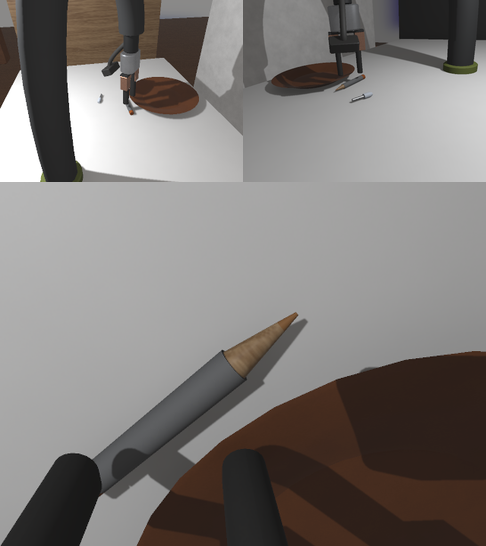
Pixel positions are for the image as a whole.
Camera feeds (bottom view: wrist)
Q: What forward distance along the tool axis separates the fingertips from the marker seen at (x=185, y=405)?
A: roughly 16 millimetres
